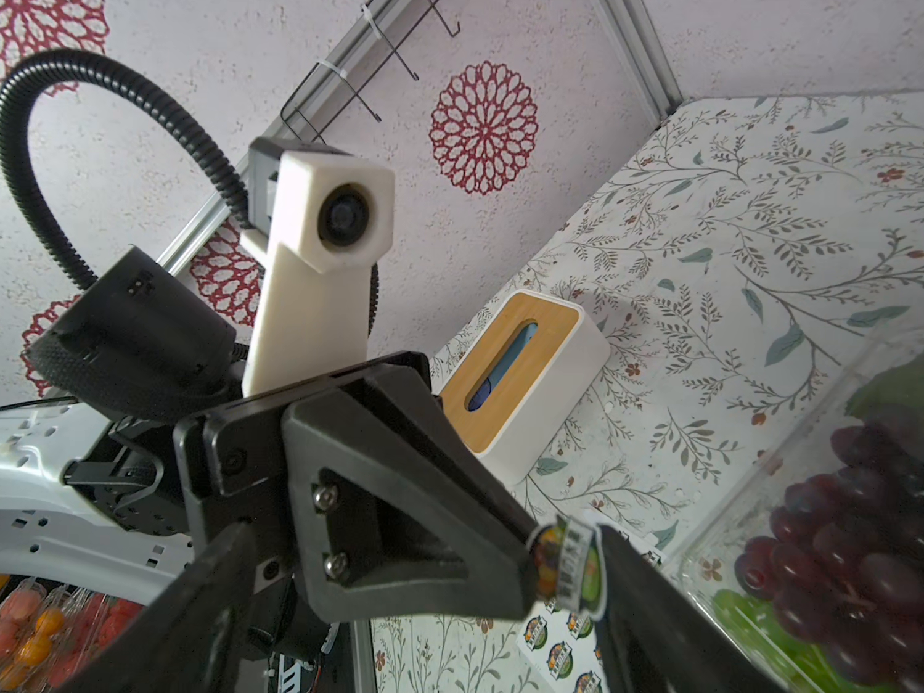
Relative to the gripper, the small round sticker @ (571, 561) is on the right.
